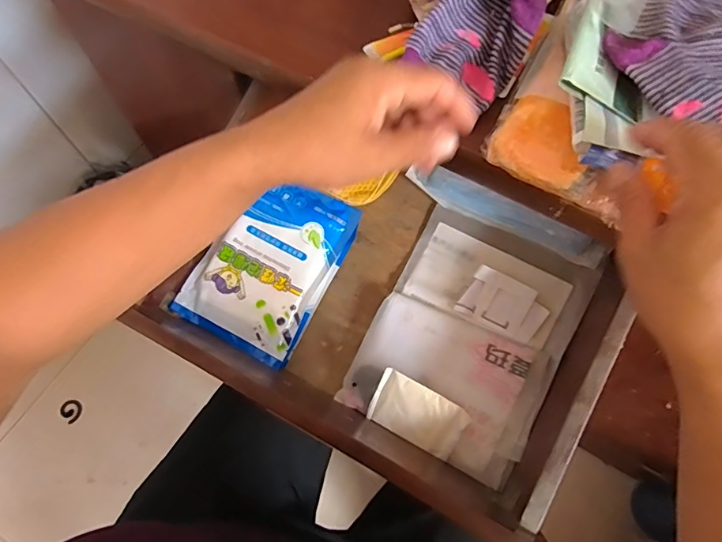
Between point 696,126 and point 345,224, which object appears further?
point 345,224

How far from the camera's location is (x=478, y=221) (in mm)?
502

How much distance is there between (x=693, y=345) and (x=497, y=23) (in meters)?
0.259

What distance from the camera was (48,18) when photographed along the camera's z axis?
0.750 m

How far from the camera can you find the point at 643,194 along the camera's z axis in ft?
0.821

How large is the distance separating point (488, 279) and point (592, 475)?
497mm

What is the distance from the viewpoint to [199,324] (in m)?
0.488

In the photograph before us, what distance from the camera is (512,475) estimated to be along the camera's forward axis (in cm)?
43.5

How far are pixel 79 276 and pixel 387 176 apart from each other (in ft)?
1.057

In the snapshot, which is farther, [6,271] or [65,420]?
[65,420]

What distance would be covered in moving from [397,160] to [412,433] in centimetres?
28.3

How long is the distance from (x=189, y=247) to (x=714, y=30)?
36.7 centimetres

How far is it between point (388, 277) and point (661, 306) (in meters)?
0.299

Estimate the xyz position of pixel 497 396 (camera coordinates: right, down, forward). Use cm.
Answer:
(13.0, 11.9, 45.3)

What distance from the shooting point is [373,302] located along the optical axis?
0.496 m

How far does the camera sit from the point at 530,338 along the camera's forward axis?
0.463m

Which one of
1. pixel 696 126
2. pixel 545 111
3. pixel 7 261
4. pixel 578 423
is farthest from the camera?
pixel 578 423

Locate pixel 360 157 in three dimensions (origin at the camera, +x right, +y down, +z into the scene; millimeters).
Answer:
(0, -62, 261)

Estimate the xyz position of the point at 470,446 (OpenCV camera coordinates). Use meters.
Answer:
(0.104, 0.167, 0.452)

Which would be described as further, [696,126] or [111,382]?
[111,382]

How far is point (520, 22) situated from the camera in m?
0.331

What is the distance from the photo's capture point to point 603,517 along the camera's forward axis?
2.418 feet

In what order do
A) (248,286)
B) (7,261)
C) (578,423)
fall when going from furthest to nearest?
(248,286) → (578,423) → (7,261)
